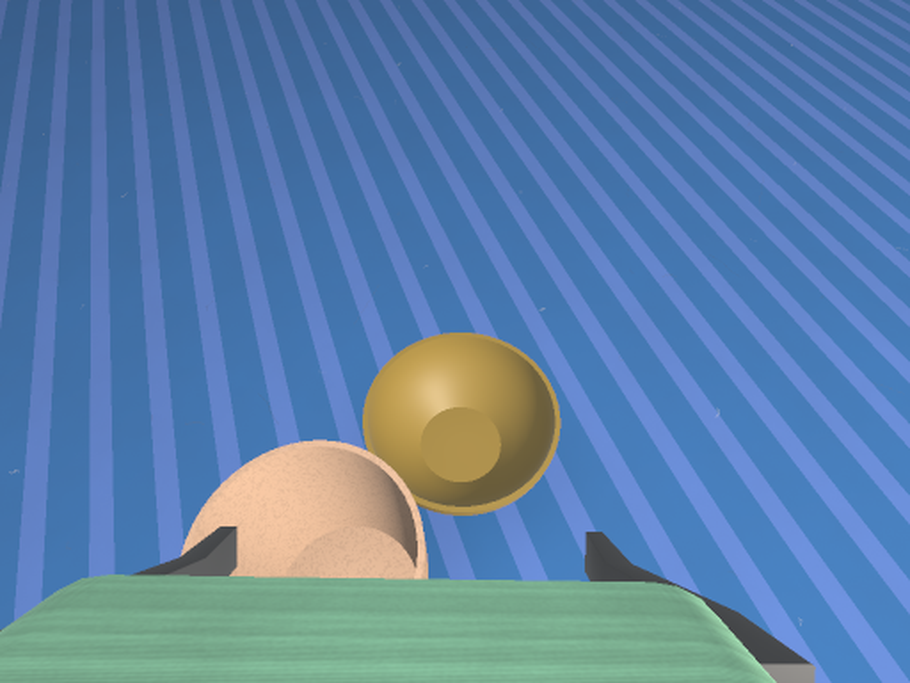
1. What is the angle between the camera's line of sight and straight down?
34 degrees.
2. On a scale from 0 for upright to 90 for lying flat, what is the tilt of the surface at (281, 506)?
2 degrees.
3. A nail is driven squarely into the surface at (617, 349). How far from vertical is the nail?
0 degrees.
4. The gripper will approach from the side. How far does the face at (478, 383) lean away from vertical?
45 degrees.
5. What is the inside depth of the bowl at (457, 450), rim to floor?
3.7 cm.
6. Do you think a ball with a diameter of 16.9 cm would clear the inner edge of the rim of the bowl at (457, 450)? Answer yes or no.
No.
